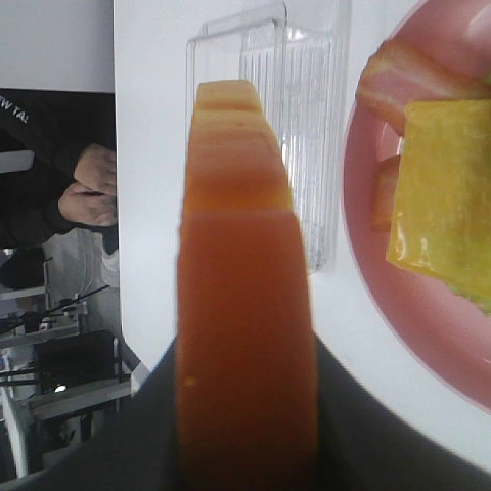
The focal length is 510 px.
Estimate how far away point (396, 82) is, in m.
0.264
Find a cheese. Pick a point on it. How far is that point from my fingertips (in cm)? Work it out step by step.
Where the fingertips would meet: at (234, 359), depth ≈ 12.0 cm
Cheese: at (477, 210), depth ≈ 22.8 cm
Ahead = object depth − fingertip depth = 22.8 − 12.0 = 10.8 cm
Right of the fingertips ≈ 10.8 cm
Down from the fingertips ≈ -3.9 cm
Straight-line distance = √(ahead² + right² + down²) = √(10.8² + 10.8² + (-3.9)²) = 15.8 cm
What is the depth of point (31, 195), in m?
1.098
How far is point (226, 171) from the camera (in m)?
0.092
